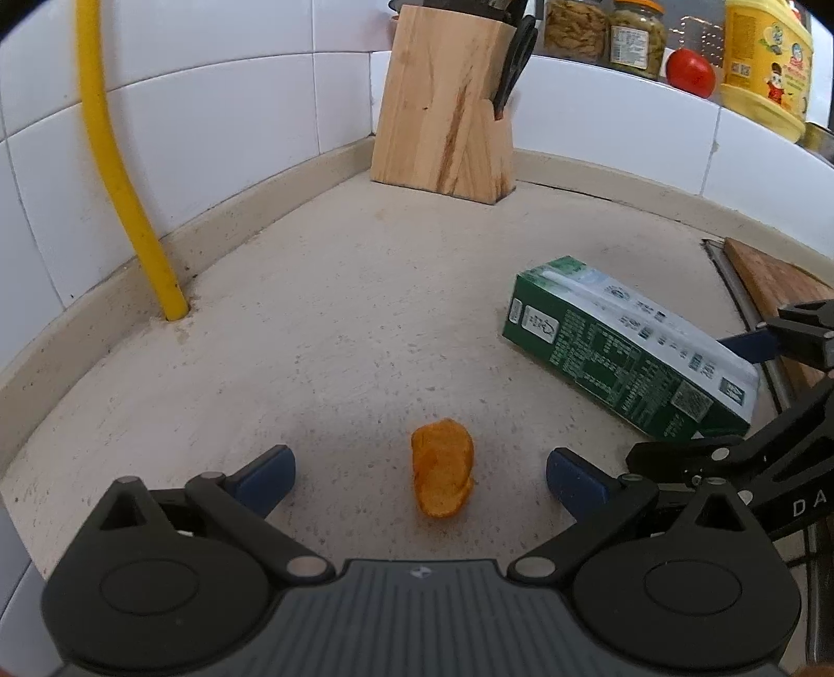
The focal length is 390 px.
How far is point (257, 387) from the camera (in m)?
0.188
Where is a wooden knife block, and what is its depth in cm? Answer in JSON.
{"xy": [443, 104], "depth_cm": 32.5}
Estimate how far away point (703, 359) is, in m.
0.138
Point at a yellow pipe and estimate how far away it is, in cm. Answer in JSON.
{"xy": [121, 174], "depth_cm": 17.3}
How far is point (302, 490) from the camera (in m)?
0.147
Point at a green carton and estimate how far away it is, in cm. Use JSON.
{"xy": [631, 346], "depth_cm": 14.8}
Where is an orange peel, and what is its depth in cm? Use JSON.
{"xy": [443, 474], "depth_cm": 13.8}
